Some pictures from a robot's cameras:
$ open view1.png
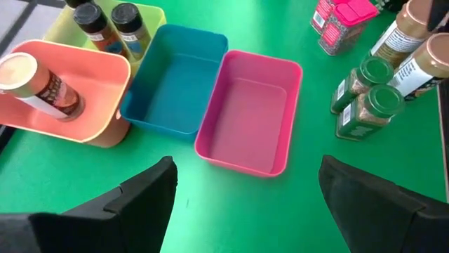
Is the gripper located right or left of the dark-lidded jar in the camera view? Left.
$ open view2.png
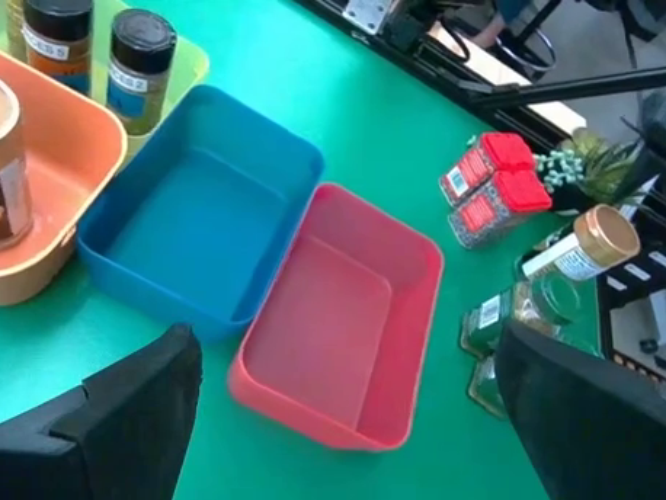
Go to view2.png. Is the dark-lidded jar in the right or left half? Right.
